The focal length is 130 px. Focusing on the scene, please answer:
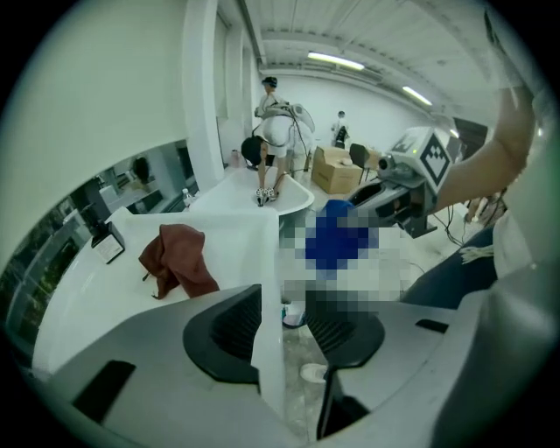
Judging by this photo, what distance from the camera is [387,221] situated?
6.35 inches

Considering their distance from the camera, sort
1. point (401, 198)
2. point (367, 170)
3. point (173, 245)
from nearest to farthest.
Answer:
point (401, 198), point (173, 245), point (367, 170)

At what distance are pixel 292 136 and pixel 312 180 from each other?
1452 mm

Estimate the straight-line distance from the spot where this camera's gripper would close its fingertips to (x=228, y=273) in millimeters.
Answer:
134

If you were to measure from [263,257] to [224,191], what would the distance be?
1.032 meters

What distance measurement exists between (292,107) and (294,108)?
0.025 meters

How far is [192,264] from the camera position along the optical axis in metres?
0.157

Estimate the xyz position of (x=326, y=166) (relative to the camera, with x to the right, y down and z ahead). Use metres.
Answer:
(0.705, -0.907, 1.978)

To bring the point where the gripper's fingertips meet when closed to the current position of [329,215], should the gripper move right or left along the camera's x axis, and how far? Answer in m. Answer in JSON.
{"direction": "right", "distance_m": 0.059}

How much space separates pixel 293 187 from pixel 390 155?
843 mm

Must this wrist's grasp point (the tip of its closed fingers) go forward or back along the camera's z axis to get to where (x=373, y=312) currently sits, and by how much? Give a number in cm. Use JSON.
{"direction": "back", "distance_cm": 5.8}

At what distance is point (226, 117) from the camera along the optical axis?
136.2 cm

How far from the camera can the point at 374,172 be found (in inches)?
123.91

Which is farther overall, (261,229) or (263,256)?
(261,229)

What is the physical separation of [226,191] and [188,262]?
105.1 cm

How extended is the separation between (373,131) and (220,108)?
4.289 metres

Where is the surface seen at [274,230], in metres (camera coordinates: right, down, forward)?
(-0.016, 0.014, 0.240)

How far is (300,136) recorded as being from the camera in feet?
3.758

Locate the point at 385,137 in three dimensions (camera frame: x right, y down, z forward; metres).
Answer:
(3.300, -2.749, 3.186)

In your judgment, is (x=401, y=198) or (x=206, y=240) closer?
(x=401, y=198)

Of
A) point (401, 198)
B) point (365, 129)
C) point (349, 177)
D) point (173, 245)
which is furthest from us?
point (365, 129)

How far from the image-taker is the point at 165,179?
0.970 metres

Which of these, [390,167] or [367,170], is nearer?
[390,167]

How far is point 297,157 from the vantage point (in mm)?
1292

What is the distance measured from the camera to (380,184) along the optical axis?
0.179 m

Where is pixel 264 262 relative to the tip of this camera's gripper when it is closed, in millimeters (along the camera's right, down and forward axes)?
(-34, 5, 76)

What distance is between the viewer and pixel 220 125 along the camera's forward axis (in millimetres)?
1457
